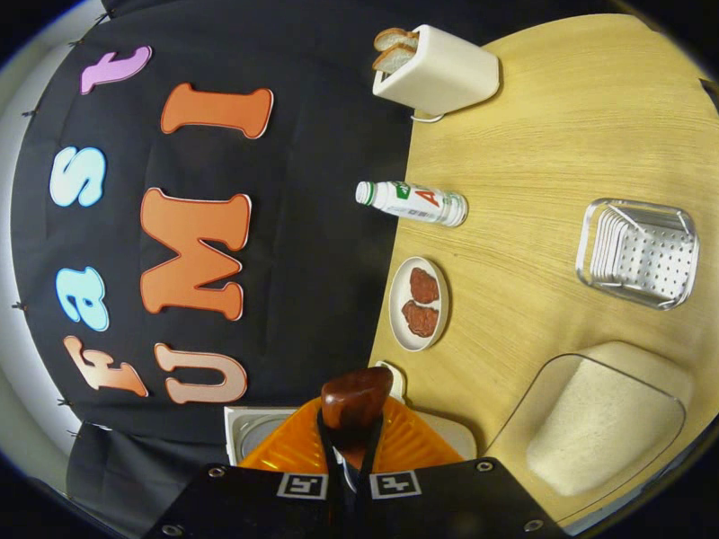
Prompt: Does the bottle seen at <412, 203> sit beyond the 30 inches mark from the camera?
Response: No

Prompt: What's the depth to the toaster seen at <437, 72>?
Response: 12.4 inches

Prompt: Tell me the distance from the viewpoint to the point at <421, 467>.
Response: 3.0 inches

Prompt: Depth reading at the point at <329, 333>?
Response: 33.9 inches

